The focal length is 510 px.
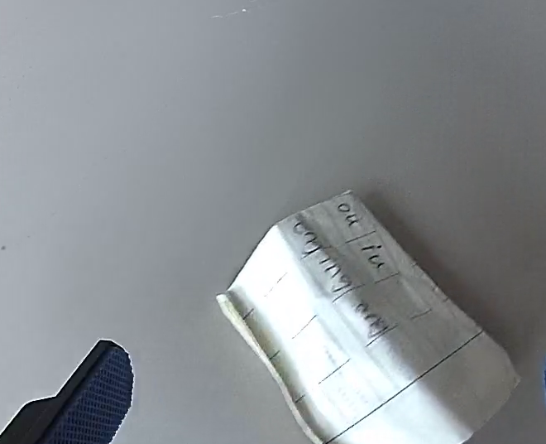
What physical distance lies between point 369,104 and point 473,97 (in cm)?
4.6

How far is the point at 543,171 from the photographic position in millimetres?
181

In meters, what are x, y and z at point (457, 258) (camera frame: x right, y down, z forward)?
(0.062, 0.013, 0.164)

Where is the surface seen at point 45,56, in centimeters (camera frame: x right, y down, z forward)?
(-9.2, -6.5, 18.3)

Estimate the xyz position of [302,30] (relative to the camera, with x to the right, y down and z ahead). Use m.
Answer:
(0.011, -0.078, 0.198)

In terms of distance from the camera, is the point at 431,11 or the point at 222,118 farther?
the point at 431,11

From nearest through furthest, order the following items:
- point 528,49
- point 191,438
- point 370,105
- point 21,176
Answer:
1. point 191,438
2. point 21,176
3. point 370,105
4. point 528,49

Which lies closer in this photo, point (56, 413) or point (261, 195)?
point (56, 413)

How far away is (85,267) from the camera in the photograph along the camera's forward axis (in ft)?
0.508

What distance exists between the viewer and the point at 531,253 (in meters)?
0.167

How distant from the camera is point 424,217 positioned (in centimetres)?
17.0

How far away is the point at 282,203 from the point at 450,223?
2.30 inches

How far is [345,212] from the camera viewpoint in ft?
0.523

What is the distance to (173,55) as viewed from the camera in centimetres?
18.8

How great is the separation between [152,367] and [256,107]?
96 mm

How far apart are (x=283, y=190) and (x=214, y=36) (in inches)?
2.84

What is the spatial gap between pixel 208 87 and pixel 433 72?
91 mm

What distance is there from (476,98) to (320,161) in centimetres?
7.5

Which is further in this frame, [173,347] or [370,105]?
[370,105]

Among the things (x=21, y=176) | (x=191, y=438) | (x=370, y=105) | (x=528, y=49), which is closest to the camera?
(x=191, y=438)

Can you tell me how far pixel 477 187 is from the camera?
176mm

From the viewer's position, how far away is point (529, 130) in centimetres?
18.8

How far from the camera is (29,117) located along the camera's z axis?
17.4 cm
